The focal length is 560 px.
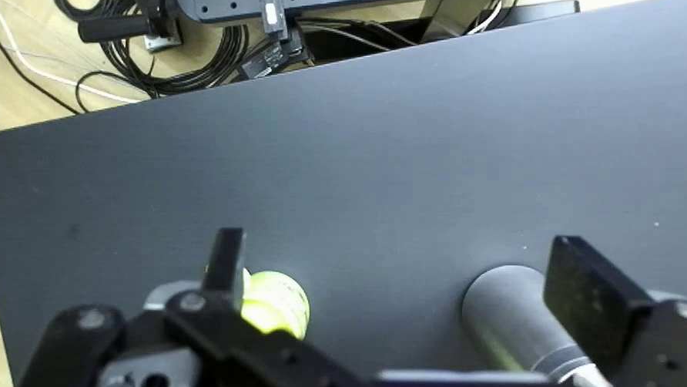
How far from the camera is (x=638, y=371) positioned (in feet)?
0.31

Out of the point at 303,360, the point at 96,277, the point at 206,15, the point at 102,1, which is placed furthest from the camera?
the point at 102,1

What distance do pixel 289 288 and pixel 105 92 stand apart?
1.02 metres

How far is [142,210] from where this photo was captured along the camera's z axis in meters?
0.59

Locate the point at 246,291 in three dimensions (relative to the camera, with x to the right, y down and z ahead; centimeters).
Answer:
(-8.9, 8.9, 51.2)

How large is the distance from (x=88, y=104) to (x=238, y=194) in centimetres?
96.0

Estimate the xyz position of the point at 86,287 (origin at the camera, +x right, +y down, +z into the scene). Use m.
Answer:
(-0.285, 0.105, 0.604)

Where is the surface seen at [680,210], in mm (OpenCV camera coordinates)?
(315, 15, 564)

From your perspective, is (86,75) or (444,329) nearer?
(444,329)

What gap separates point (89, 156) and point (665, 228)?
0.58m

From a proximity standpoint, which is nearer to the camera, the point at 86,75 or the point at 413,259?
the point at 413,259

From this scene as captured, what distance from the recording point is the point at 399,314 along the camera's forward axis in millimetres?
588

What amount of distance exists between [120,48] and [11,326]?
0.88 metres

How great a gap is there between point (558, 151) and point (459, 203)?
0.10 meters

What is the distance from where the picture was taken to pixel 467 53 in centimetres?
55.8

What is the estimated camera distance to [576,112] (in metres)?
0.56

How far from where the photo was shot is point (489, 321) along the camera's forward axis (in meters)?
0.49

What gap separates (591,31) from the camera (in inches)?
21.69

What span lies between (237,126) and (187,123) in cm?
5.4

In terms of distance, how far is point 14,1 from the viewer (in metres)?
1.34

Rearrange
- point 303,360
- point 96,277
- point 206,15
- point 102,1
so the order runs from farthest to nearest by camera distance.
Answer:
point 102,1 > point 96,277 > point 206,15 > point 303,360

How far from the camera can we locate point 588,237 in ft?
1.87

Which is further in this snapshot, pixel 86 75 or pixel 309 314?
pixel 86 75
